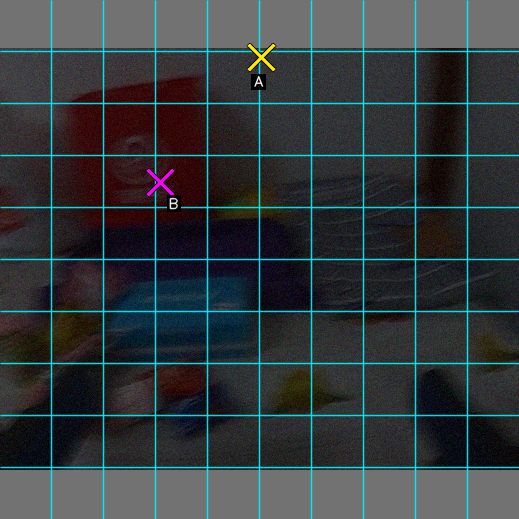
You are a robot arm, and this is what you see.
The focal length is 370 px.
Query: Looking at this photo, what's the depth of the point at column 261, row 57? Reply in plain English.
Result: I'd estimate 610 mm.
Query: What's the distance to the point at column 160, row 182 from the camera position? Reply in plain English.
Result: About 608 mm.
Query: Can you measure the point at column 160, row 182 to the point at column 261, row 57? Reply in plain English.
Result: It's about 291 mm.
